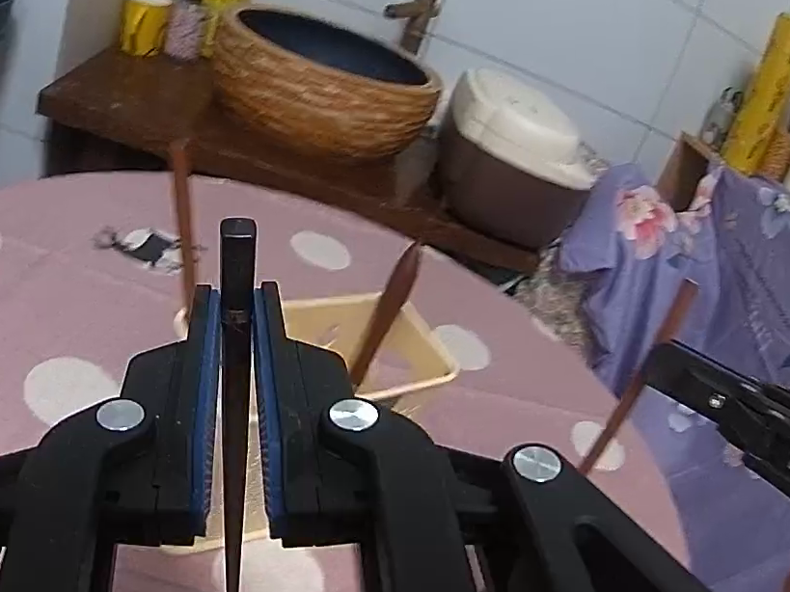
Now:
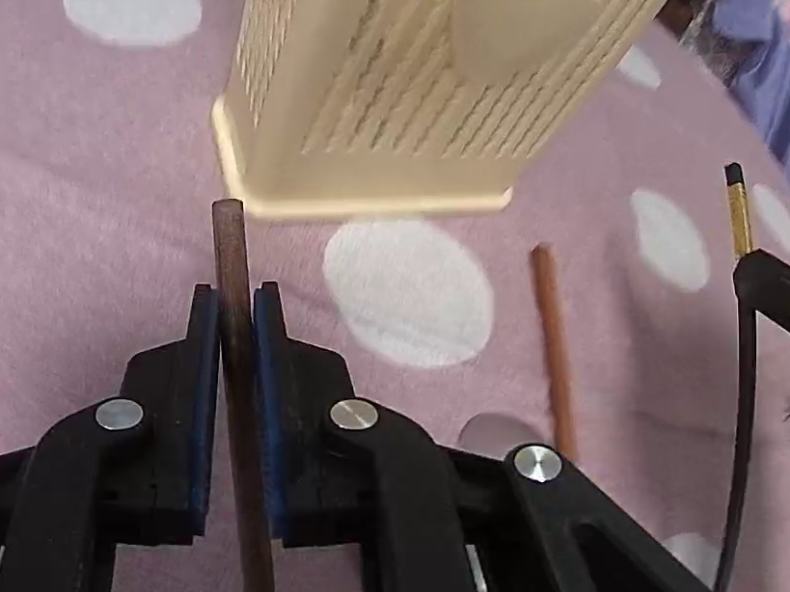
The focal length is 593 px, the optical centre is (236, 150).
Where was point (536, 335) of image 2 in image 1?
out of view
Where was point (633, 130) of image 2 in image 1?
[453, 421]
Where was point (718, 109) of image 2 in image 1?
[547, 362]
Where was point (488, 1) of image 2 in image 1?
hidden
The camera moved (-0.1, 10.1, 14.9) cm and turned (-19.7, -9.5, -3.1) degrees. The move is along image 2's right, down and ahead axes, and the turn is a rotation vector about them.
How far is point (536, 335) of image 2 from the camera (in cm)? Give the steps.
Same point in image 1: out of view, so can't triangulate
Depth by eye ≈ 20.4 cm
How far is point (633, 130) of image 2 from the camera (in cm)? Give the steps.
Same point in image 1: (453, 421)
Lens distortion: too large to triangulate
Depth by eye ≈ 32.7 cm
